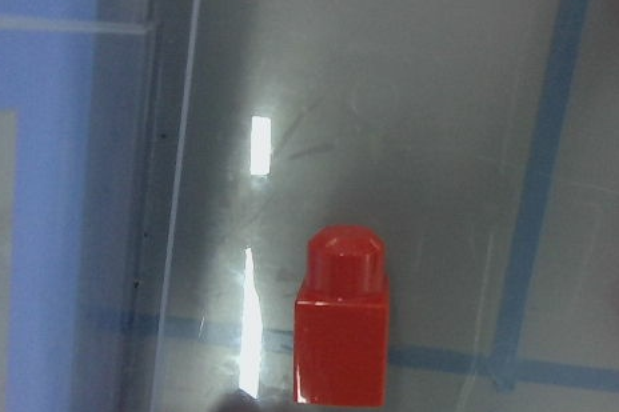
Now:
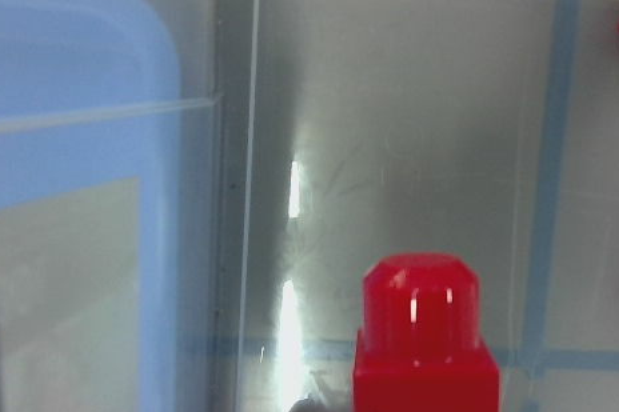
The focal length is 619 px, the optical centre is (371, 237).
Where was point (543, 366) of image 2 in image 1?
[512, 379]
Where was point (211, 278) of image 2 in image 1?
[131, 243]
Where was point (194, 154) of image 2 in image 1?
[113, 90]
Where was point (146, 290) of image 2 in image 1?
[27, 251]
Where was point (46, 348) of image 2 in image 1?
out of view
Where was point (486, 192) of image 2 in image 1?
[465, 172]
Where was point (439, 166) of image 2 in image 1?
[413, 135]
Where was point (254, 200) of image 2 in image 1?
[188, 155]
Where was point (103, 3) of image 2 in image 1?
out of view
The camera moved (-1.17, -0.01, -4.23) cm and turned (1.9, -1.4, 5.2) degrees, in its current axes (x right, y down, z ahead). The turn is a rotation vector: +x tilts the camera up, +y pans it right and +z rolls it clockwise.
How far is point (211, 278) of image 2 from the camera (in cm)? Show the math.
In image 1: (131, 243)
Lens distortion: small
Corrected for the turn = (131, 243) rotated by (-1.9, 1.4, -5.2) degrees = (150, 284)
Disparity in x = 150 - 211 = -61 px
Pixels from centre = 150 - 371 = -221 px
Depth = (focal length × move right - pixels from centre × move ahead) / disparity = (619 × (-1.17) - (-221) × (-4.23)) / (-61) = (-724.23 - 934.83) / (-61) = -1659.06 / (-61) = 27.2 cm
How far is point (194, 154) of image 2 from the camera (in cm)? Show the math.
In image 1: (113, 90)
Lens distortion: small
Corrected for the turn = (113, 90) rotated by (-1.9, 1.4, -5.2) degrees = (121, 136)
Disparity in x = 121 - 194 = -73 px
Pixels from centre = 121 - 371 = -250 px
Depth = (focal length × move right - pixels from centre × move ahead) / disparity = (619 × (-1.17) - (-250) × (-4.23)) / (-73) = (-724.23 - 1057.5) / (-73) = -1781.73 / (-73) = 24.4 cm
